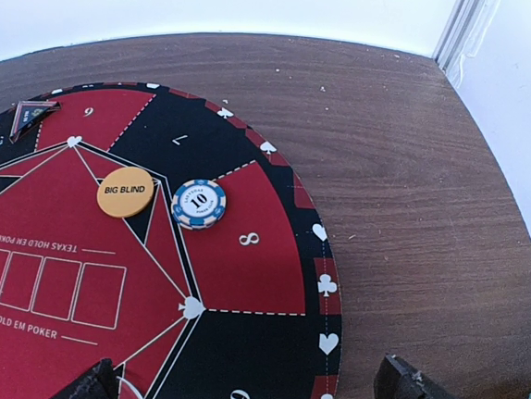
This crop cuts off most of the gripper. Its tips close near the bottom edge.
The fingertips would draw level with the chip at (198,206) after a forward move of 15.0cm.
Seen from the wrist camera, the chip at (198,206) is offset from the fingertips by 3.6cm left.
